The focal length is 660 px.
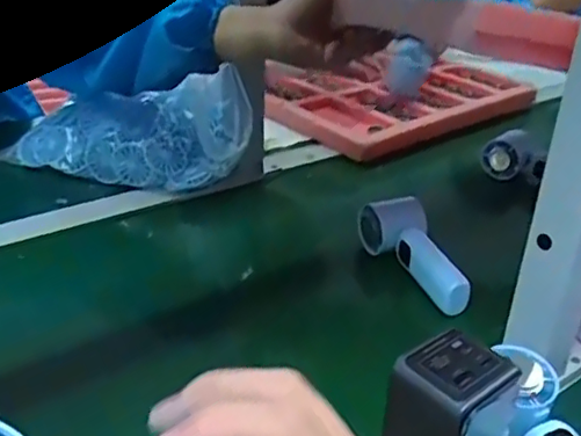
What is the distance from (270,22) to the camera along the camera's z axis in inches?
25.65

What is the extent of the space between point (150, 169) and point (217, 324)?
204 millimetres

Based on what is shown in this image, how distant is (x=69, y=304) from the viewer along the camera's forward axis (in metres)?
0.871

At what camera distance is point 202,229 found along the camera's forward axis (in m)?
0.858

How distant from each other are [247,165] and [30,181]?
25.8 centimetres

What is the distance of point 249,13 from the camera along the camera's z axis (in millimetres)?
654

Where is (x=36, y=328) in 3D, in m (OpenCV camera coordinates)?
(-0.323, 0.141, 0.852)

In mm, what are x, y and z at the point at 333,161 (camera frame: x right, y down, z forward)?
(58, -75, 879)

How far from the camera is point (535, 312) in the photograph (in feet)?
1.563

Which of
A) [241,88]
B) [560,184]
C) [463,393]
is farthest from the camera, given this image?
[241,88]

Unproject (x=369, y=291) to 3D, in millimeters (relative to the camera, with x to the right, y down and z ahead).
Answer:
(86, 80, 713)

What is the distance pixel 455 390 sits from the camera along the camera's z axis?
1.045ft

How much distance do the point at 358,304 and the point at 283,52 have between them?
282mm

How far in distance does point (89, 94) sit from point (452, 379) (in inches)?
24.89

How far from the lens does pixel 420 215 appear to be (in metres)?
0.653

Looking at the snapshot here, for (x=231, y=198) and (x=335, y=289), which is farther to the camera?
(x=231, y=198)

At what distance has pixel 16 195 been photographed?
76.3 centimetres

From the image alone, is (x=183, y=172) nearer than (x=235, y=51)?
No

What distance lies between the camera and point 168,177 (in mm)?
759

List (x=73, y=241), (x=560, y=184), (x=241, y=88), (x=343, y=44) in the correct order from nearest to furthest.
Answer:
(x=560, y=184)
(x=343, y=44)
(x=241, y=88)
(x=73, y=241)

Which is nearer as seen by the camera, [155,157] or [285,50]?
[285,50]

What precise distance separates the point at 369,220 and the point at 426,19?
0.247 meters

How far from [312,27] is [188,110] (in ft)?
0.645
